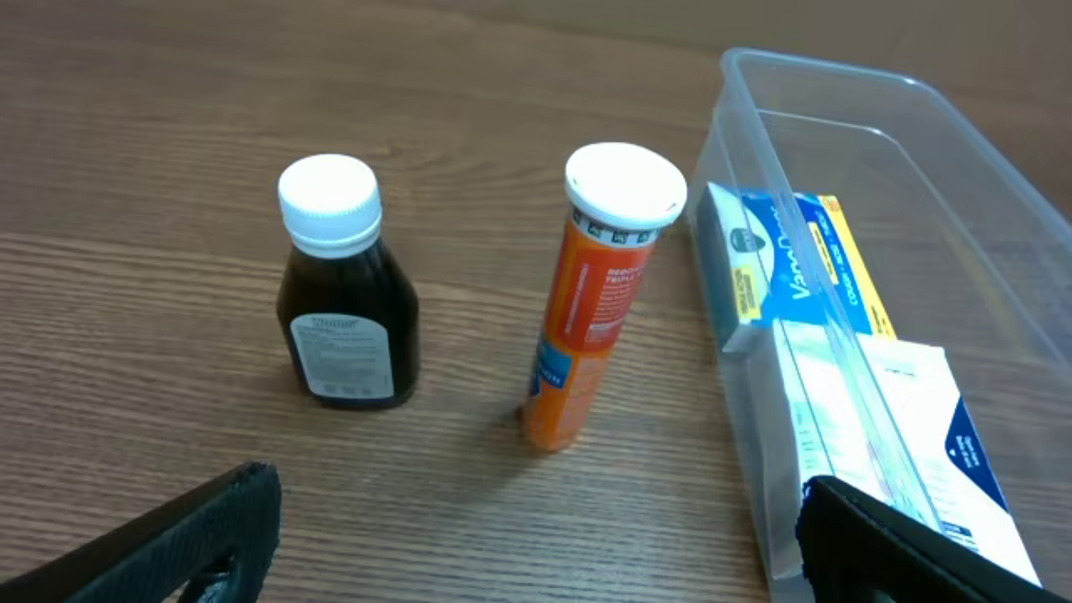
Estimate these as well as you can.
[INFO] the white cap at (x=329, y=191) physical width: 1.1 inches
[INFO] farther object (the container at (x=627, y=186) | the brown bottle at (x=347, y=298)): the brown bottle
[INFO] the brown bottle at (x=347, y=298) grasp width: 1.7 inches
